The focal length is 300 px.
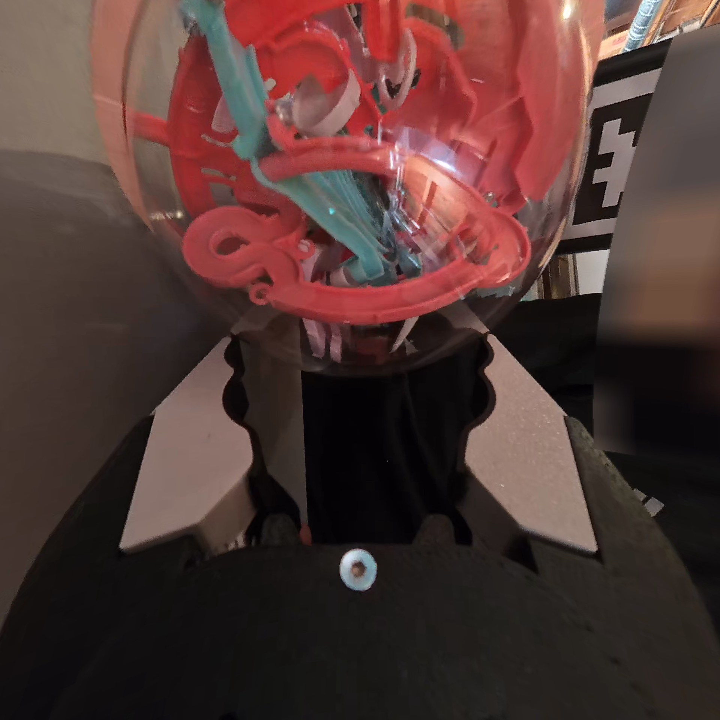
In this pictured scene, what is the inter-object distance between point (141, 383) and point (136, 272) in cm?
4.9

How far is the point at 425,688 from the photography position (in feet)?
0.12

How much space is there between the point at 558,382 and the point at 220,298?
35.2 centimetres

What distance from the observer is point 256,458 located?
0.07 m

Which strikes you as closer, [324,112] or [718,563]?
[324,112]

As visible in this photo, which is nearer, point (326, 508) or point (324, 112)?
point (324, 112)

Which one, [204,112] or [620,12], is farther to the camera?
[620,12]

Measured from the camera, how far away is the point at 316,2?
59 millimetres

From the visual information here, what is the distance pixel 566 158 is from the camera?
76mm

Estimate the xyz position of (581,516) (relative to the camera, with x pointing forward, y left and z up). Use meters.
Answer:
(0.060, -0.044, -0.031)

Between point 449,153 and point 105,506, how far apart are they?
0.11 meters

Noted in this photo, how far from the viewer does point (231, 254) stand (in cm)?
8.0

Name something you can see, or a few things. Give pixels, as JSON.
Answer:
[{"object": "clear maze ball", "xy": [350, 175]}]

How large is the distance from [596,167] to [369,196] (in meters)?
0.56

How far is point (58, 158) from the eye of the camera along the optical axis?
112 mm

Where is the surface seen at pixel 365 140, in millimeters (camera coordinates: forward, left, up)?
(68, -1, 49)

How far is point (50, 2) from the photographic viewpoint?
0.11 metres

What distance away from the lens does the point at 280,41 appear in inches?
2.43
